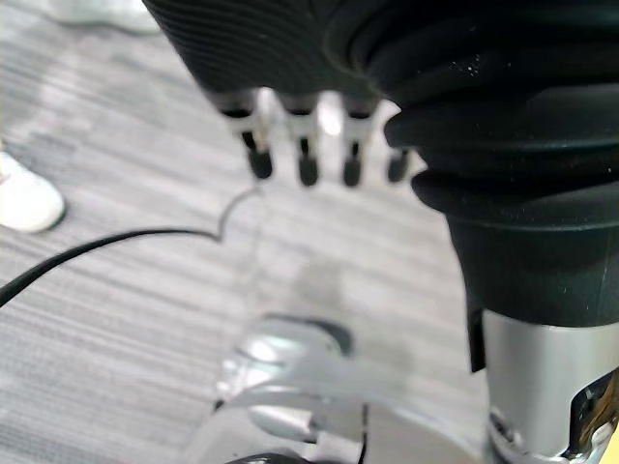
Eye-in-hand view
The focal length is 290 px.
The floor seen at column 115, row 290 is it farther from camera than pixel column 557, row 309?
yes
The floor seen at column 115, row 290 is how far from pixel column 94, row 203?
about 16.6 centimetres
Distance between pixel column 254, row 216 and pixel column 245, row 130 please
about 45.7 centimetres
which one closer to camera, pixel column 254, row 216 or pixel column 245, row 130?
pixel column 245, row 130
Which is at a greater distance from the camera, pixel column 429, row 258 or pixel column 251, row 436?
pixel column 429, row 258
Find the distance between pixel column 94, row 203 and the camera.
about 53.1 centimetres
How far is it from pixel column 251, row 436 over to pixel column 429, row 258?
about 54.2 centimetres
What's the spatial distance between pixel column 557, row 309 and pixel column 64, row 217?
about 67.5 centimetres
